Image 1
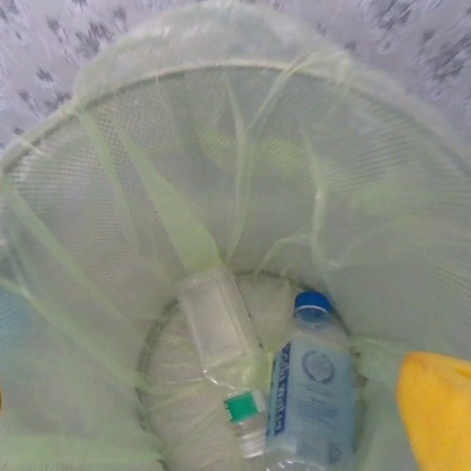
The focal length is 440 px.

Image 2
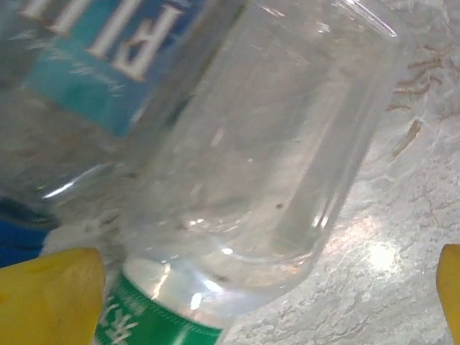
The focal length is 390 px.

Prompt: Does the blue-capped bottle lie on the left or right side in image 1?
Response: right

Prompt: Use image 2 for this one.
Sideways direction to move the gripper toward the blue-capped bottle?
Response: left

